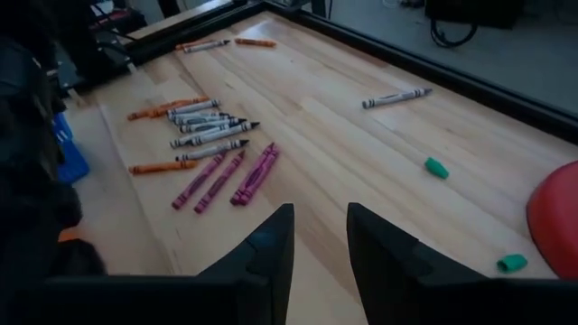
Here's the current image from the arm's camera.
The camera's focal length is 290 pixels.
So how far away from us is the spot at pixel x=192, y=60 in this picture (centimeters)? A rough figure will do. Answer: 54 cm
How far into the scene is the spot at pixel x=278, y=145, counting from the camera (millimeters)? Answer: 356 mm
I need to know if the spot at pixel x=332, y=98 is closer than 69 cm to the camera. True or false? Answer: true
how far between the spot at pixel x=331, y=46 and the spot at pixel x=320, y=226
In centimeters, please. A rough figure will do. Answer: 35 cm
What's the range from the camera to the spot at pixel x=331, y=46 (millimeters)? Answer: 501 mm
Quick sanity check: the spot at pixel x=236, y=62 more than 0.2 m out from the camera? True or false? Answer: true
